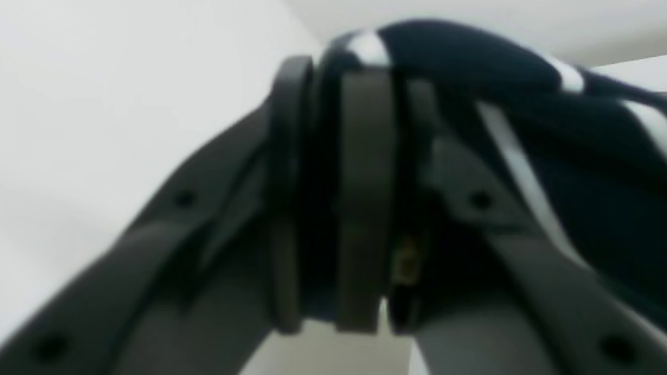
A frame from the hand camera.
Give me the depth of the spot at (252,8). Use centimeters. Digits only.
67.0
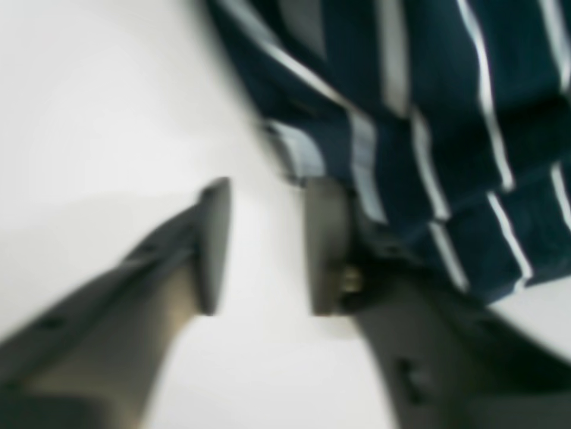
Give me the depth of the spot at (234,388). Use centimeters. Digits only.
22.0
